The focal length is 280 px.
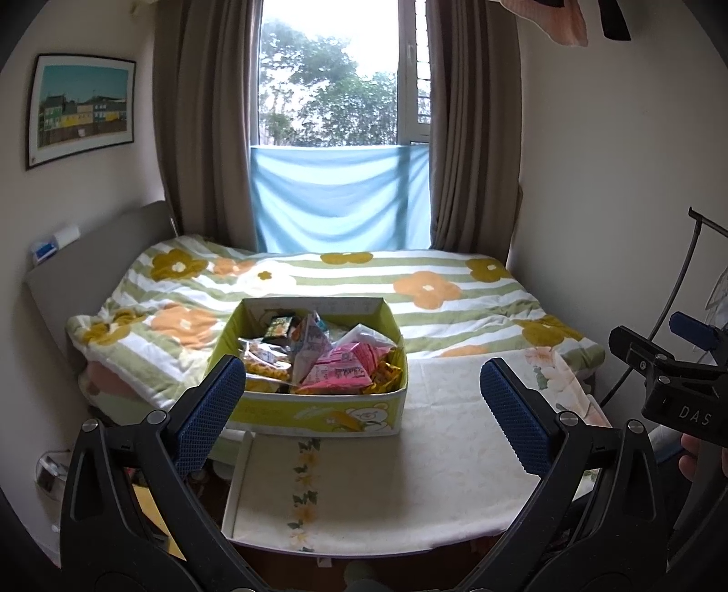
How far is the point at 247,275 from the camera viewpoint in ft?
4.378

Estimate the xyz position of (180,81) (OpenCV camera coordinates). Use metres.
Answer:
(-1.218, -1.325, 1.207)

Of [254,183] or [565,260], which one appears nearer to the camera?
[565,260]

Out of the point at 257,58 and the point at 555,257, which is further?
the point at 257,58

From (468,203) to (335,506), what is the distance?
1619 mm

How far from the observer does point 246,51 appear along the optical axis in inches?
48.98

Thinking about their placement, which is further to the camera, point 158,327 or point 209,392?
point 158,327

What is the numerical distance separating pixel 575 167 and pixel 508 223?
649mm

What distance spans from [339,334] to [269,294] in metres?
0.741

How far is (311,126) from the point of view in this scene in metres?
1.613

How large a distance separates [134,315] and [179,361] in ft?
1.095

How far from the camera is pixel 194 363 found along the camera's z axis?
0.773m

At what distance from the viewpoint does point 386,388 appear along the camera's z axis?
39.9 centimetres

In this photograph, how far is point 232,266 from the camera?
4.630ft

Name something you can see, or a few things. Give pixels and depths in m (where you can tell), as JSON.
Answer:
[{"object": "yellow-green cardboard box", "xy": [319, 412], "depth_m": 0.372}, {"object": "headboard", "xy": [91, 255]}, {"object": "flowered striped quilt", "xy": [364, 292]}, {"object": "pink packet", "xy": [339, 371], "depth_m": 0.401}, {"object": "cloth-covered table", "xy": [410, 478], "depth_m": 0.353}]

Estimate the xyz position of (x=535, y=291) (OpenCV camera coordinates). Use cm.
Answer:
(92.4, 6.0, 130.5)

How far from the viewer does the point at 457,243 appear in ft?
5.547

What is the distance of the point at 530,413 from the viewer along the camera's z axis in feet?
0.249
